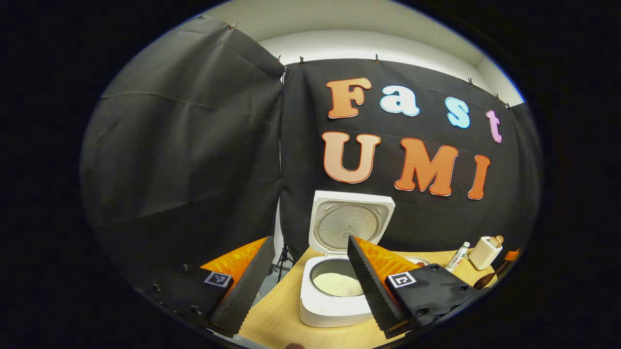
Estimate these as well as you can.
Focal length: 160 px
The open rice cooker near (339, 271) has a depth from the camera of 44 cm.
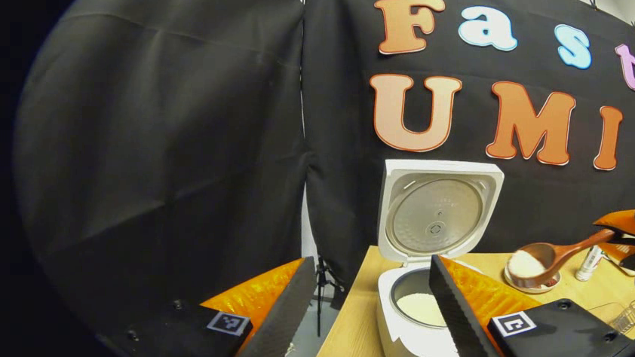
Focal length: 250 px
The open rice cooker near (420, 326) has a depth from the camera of 30 cm.
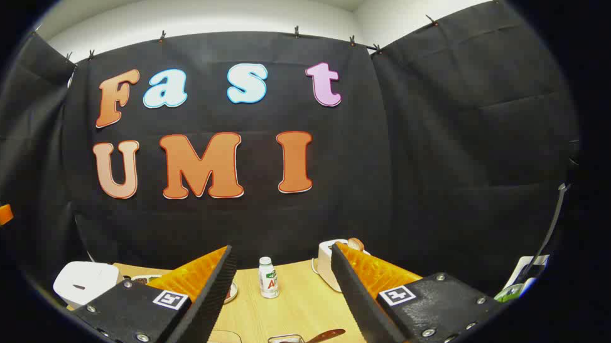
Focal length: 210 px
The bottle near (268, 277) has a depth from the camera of 55 cm.
